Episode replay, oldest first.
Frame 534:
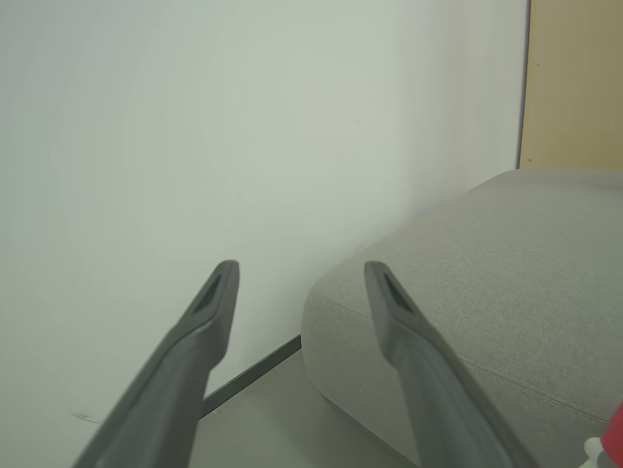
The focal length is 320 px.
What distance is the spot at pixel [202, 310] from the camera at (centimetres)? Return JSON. {"value_cm": 8.4}
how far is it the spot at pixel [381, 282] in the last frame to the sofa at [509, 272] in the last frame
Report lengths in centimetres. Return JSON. {"value_cm": 51.9}
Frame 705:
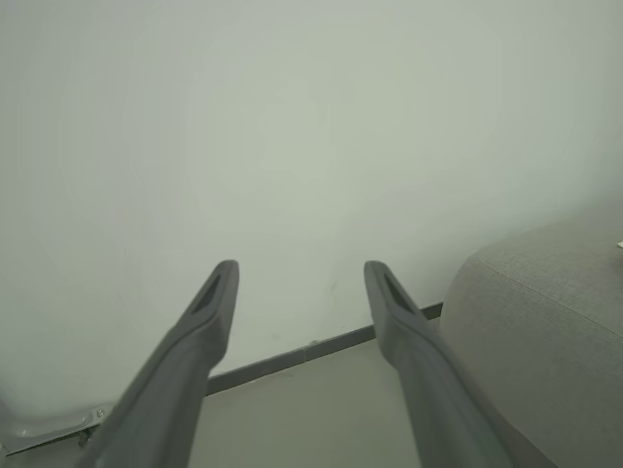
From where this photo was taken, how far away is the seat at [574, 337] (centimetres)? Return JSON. {"value_cm": 39.6}
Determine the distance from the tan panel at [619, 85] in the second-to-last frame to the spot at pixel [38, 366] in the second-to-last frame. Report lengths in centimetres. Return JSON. {"value_cm": 197.9}
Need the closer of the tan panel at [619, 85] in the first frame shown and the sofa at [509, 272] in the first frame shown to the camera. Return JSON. {"value": "sofa"}
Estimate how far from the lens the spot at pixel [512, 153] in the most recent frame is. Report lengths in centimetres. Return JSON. {"value_cm": 81.8}
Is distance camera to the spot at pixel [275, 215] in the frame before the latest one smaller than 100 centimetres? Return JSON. {"value": true}
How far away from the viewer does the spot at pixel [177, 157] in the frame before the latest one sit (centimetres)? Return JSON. {"value_cm": 65.1}
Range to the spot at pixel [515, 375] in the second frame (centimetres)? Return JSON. {"value_cm": 47.1}
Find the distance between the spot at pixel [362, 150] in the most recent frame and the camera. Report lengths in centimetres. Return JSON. {"value_cm": 69.2}
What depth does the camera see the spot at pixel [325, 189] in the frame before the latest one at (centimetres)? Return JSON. {"value_cm": 91.9}
